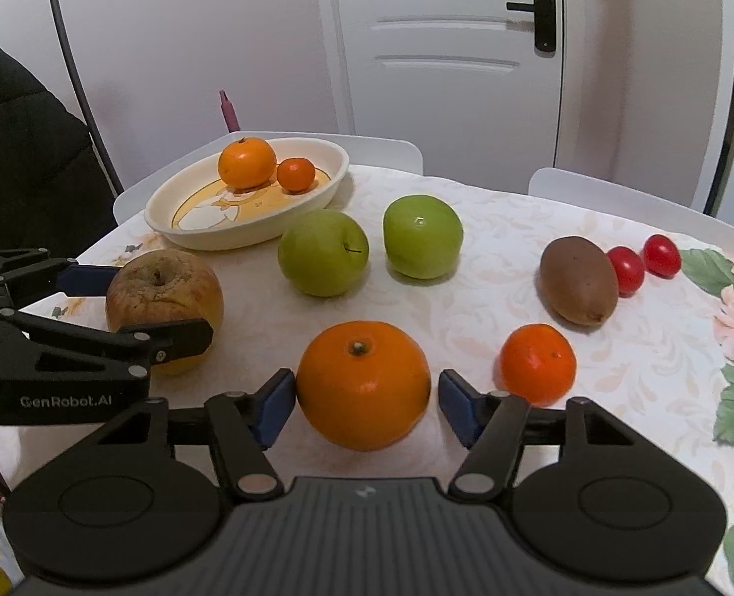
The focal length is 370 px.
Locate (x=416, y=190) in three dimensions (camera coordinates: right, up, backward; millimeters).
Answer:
(46, 99, -328)

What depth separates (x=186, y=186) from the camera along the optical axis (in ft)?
1.180

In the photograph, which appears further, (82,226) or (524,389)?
(82,226)

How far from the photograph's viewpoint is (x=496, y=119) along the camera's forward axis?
3.422 ft

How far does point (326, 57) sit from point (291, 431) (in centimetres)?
138.0

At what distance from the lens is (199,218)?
32.7cm

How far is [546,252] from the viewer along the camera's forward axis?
0.696ft

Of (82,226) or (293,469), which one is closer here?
(293,469)

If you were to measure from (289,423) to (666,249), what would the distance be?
0.923 ft

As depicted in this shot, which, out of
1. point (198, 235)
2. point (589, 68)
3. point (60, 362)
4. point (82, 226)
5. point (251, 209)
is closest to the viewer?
point (60, 362)

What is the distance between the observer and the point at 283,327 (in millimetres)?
219

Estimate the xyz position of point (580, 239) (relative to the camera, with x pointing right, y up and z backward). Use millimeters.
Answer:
(134, 36, -202)

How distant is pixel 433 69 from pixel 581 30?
51.5 cm

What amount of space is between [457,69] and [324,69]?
497 mm

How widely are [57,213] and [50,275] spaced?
1.591 ft

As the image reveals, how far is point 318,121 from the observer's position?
4.138 feet

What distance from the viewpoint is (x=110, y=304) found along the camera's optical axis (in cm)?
16.0

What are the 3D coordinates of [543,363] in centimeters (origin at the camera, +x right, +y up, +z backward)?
(7.9, -3.0, -14.9)

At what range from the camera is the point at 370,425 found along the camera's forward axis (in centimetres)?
12.2

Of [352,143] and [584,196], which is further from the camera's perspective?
[352,143]

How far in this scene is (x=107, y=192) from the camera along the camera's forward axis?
0.595 metres

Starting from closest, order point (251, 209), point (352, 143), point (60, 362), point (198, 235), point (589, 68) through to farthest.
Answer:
1. point (60, 362)
2. point (198, 235)
3. point (251, 209)
4. point (352, 143)
5. point (589, 68)

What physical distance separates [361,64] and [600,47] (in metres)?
0.823
